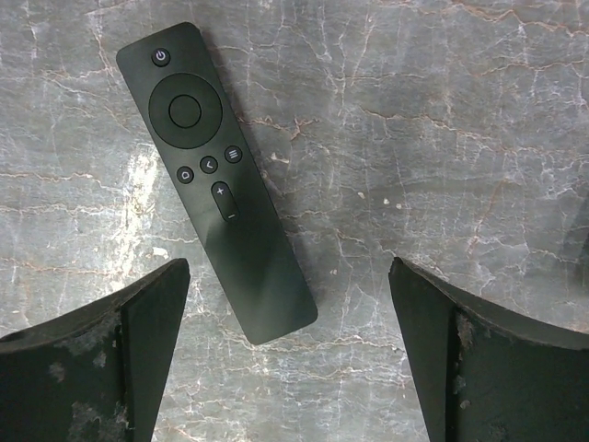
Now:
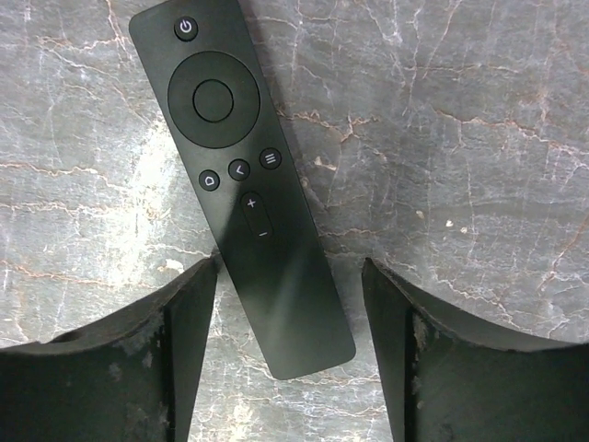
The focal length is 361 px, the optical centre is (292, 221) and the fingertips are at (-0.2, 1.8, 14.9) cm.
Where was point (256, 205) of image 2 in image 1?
[224, 193]
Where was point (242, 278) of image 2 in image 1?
[217, 256]
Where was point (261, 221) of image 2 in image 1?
[229, 205]
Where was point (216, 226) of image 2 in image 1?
[192, 212]
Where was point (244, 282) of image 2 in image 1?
[219, 259]
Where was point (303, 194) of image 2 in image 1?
[263, 184]
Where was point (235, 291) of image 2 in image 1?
[213, 271]
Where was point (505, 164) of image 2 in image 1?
[425, 150]
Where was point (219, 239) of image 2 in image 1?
[196, 225]
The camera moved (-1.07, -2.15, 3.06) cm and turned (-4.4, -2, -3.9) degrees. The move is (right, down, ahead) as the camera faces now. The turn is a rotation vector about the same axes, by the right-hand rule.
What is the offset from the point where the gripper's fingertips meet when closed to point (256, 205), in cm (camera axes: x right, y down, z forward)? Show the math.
Match in image 1: (224, 193)
Lens distortion: small
Without the rotation = (224, 193) rotated by (4.4, 2, 3.9) degrees = (239, 161)
Shift in y = 161 − 205 = -44 px
Pixels from centre = 161 − 221 = -60 px
Depth = (focal length × move down − pixels from centre × move ahead) ÷ shift = (361 × (-2.15) − (-60) × 3.06) ÷ (-44) = (-776.15 − (-183.6)) ÷ (-44) = -592.55 ÷ (-44) = 13.5 cm
Right of the camera = (x − centre x) × depth ÷ focal length = (256 − 292) × 13.5 ÷ 361 = -1.3 cm
Down from the camera = (y − centre y) × depth ÷ focal length = (205 − 221) × 13.5 ÷ 361 = -0.6 cm
Offset = (right, down, depth) − fingertips = (-1.3, -0.6, 13.5) − (-0.2, 1.8, 14.9) = (-1.1, -2.4, -1.4) cm
Between the fingers? no
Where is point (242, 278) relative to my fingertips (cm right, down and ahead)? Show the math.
Match in image 1: (217, 256)
Lens distortion: small
Without the rotation = (217, 256) rotated by (4.4, 2, 3.9) degrees = (229, 223)
Shift in y = 223 − 278 = -55 px
Pixels from centre = 223 − 221 = 2 px
Depth = (focal length × move down − pixels from centre × move ahead) ÷ shift = (361 × (-2.15) − 2 × 3.06) ÷ (-55) = (-776.15 − 6.12) ÷ (-55) = -782.27 ÷ (-55) = 14.2 cm
Right of the camera = (x − centre x) × depth ÷ focal length = (242 − 292) × 14.2 ÷ 361 = -2.0 cm
Down from the camera = (y − centre y) × depth ÷ focal length = (278 − 221) × 14.2 ÷ 361 = 2.2 cm
Offset = (right, down, depth) − fingertips = (-2.0, 2.2, 14.2) − (-0.2, 1.8, 14.9) = (-1.8, 0.4, -0.7) cm
Between the fingers? yes
